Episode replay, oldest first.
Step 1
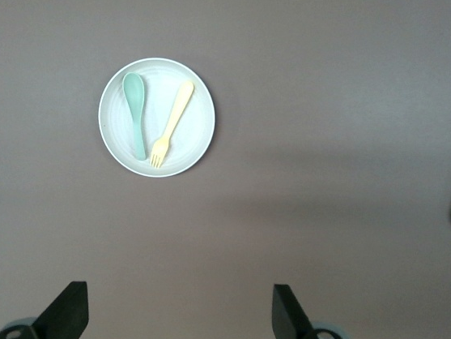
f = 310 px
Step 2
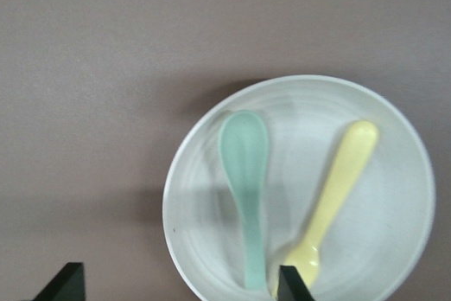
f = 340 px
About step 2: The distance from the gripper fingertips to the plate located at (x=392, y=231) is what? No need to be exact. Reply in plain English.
approx 19 cm
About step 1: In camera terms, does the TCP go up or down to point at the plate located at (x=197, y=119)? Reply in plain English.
Move the hand up.
